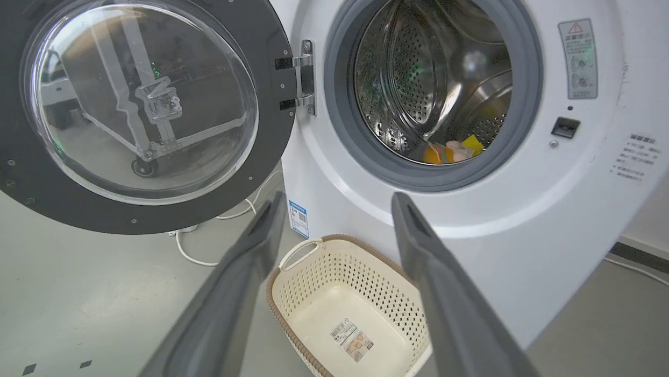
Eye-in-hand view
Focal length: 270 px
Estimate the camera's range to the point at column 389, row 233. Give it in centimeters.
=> Maybe 54.7 cm.
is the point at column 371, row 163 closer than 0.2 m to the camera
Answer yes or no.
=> No
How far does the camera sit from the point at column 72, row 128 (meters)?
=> 0.321 m from the camera.
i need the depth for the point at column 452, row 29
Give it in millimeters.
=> Somewhere near 651 mm.
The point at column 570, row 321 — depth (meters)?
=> Around 0.603 m.
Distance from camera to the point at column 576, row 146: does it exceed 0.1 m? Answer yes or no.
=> Yes
